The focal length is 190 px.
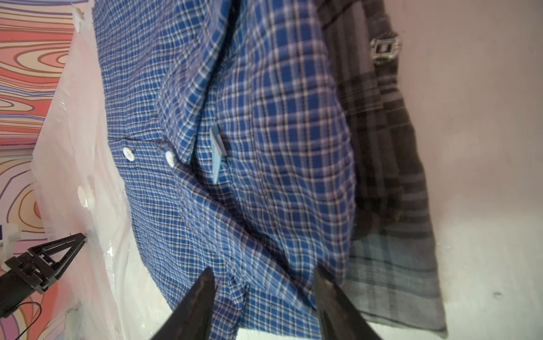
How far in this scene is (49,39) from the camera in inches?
13.68

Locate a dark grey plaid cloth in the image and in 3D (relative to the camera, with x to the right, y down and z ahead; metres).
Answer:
[390,176], at (0.063, 0.003, 0.096)

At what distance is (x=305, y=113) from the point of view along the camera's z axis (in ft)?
0.253

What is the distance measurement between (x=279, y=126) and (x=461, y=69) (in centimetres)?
9.4

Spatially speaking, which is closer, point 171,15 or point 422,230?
point 422,230

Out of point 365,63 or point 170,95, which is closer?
point 365,63

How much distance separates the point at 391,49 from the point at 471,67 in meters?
0.041

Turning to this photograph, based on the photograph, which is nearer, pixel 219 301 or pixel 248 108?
pixel 248 108

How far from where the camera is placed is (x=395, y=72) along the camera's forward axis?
9.0 cm

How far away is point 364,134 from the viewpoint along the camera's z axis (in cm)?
9.7

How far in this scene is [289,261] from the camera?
0.343 ft

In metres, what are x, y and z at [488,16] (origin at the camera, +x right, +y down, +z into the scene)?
(0.101, -0.064, 0.086)

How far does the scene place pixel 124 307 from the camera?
0.370m

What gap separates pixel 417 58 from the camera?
9.9 cm

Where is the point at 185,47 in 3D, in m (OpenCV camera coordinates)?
(-0.053, -0.076, 0.126)

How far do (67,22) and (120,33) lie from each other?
277 millimetres

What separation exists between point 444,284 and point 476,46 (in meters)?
0.114

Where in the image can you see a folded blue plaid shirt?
(265, 132)

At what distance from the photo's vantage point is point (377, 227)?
103 millimetres
